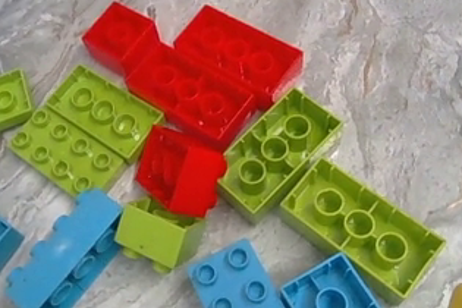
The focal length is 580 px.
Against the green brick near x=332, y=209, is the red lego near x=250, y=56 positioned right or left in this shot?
left
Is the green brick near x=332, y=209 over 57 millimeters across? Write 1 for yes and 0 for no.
0
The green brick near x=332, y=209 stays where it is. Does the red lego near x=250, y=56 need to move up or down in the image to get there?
down
